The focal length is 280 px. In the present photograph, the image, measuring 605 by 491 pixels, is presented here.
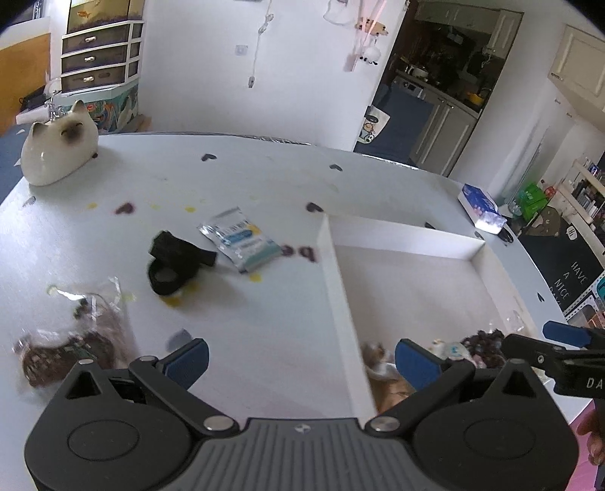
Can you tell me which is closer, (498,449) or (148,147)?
(498,449)

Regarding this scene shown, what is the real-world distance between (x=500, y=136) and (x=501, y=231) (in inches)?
59.20

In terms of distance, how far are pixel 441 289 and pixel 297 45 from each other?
1.206 meters

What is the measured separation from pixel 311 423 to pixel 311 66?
1.394 meters

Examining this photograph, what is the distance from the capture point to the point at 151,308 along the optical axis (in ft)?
0.858

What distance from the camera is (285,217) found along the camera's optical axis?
405 millimetres

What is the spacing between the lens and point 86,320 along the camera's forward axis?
0.225 m

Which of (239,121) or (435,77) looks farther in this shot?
(435,77)

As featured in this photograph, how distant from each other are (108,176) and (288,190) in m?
0.319

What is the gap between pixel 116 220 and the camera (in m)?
0.324

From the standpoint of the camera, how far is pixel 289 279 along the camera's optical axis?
0.331 meters

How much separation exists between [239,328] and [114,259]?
17.9 centimetres

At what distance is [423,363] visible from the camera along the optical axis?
0.111m

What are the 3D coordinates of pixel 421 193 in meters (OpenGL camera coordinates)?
(0.270, 0.187, -0.582)

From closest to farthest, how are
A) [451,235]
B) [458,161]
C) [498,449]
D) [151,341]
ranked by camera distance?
[498,449] < [151,341] < [451,235] < [458,161]

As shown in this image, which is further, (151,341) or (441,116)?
(441,116)

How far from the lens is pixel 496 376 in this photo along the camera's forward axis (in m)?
0.076

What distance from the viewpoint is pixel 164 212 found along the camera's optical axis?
1.168ft

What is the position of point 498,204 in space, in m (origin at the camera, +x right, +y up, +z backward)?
(1.456, 0.527, -1.670)

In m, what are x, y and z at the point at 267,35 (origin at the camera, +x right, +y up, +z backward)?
(-0.149, 1.048, -0.886)

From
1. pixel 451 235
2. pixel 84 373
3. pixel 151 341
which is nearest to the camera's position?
pixel 84 373

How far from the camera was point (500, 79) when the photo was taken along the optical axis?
4.178 feet

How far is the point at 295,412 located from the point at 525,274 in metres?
0.602
